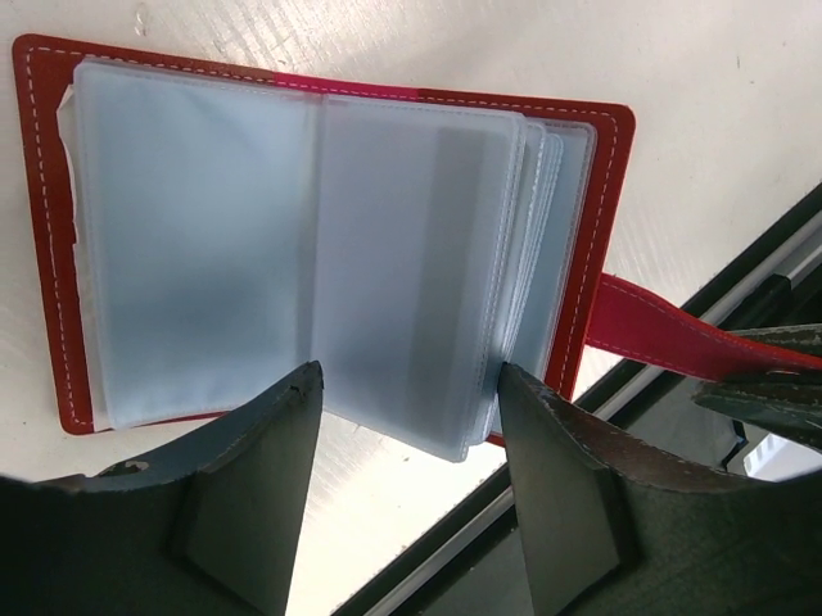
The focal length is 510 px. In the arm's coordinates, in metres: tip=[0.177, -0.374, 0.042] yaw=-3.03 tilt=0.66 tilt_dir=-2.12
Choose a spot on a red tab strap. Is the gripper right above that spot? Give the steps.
Red tab strap: pixel (635, 326)
Where the gripper would land: (408, 374)
Error right in the image: about 0.045 m
Error up in the image: about 0.022 m
Image right, in the arm's axes = (cos(yaw), sin(yaw)) = (cos(-3.03), sin(-3.03)) = (-0.994, -0.111)
Image up, in the arm's axes = (-sin(yaw), cos(yaw)) = (0.111, -0.994)
Move = error right * image right + error up * image up = 0.045 * (-0.994, -0.111) + 0.022 * (0.111, -0.994) = (-0.042, -0.027) m
Goal = tip + move = (0.177, -0.374) + (-0.042, -0.027) = (0.135, -0.401) m
Length of the move = sqrt((-0.042)^2 + (-0.027)^2) = 0.050 m
Lined up (within 0.02 m)? 0.050 >= 0.02, so no
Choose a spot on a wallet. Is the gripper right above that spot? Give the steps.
Wallet: pixel (244, 223)
Where the gripper would land: (408, 374)
Error right in the image: about -0.037 m
Error up in the image: about 0.043 m
Image right, in the arm's axes = (cos(yaw), sin(yaw)) = (cos(-3.03), sin(-3.03)) = (-0.994, -0.111)
Image up, in the arm's axes = (-sin(yaw), cos(yaw)) = (0.111, -0.994)
Move = error right * image right + error up * image up = -0.037 * (-0.994, -0.111) + 0.043 * (0.111, -0.994) = (0.042, -0.039) m
Goal = tip + move = (0.177, -0.374) + (0.042, -0.039) = (0.219, -0.413) m
Length of the move = sqrt(0.042^2 + (-0.039)^2) = 0.057 m
Lined up (within 0.02 m)? 0.057 >= 0.02, so no
